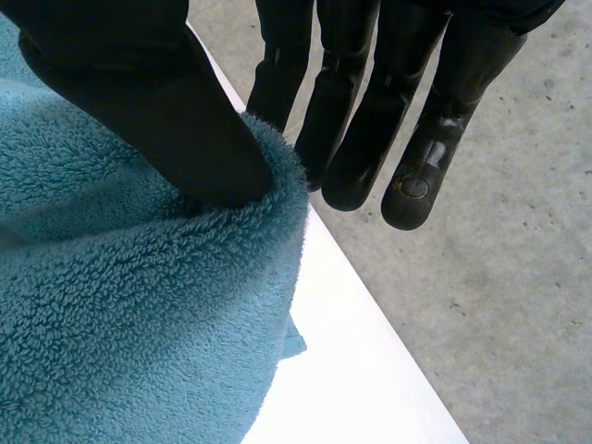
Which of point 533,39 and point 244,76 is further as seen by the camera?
point 244,76

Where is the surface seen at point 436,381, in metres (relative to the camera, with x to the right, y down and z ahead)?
(0.239, 0.271, 0.602)

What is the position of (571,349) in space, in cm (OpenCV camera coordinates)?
(41.1, 19.2, 53.3)

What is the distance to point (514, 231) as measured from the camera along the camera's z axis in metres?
0.552

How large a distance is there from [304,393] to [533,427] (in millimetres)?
422

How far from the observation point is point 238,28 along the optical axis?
704 millimetres

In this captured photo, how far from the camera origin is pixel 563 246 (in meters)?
0.531

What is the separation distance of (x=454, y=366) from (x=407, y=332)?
8.9 cm

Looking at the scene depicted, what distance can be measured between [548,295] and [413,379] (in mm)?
238

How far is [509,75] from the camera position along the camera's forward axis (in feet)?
1.791

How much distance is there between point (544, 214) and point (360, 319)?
31.6 centimetres

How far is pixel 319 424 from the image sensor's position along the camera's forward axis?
1.222ft

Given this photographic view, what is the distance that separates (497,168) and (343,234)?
26.4 cm

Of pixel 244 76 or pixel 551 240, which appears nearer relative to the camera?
pixel 551 240

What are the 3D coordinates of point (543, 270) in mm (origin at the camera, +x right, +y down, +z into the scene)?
(376, 77, 541)

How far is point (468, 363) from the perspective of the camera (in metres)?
0.584

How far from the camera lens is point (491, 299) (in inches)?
22.35

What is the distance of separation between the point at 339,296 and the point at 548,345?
328 mm

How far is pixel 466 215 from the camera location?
57.6cm

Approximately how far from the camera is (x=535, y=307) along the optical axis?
547 mm
